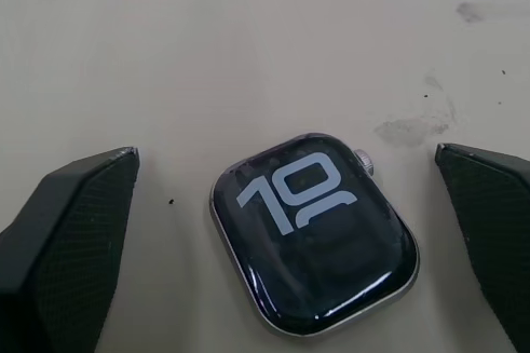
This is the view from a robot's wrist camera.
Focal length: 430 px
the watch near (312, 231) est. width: 3.4 cm
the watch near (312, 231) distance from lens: 8.7 cm
